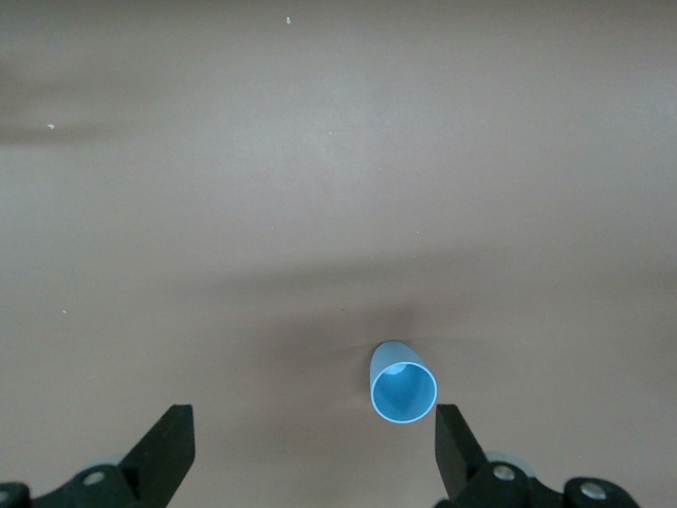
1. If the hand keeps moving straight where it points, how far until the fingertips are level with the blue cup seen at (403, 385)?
Only counting the approach direction, the blue cup seen at (403, 385) is forward of the fingertip plane by 381 mm.
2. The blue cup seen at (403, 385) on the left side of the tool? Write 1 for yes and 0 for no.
0
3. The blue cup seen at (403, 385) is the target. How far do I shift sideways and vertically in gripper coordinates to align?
The alignment correction needed for the blue cup seen at (403, 385) in the gripper's own frame is 93 mm right and 144 mm down.
